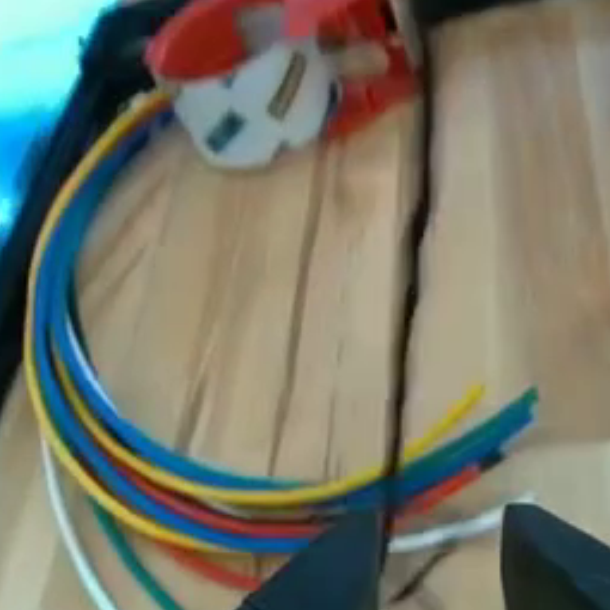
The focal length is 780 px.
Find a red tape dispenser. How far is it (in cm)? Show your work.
Location: (285, 61)
Endpoints: (174, 99), (402, 18)
Size in pixels = sqrt((402 - 174)^2 + (99 - 18)^2) = 242 px
Physical size: about 11.9 cm
Distance = focal length * physical size / size in pixels = 780 * 11.9 / 242 = 38.4 cm
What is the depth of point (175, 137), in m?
0.44
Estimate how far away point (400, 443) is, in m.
0.28
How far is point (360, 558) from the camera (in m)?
0.09
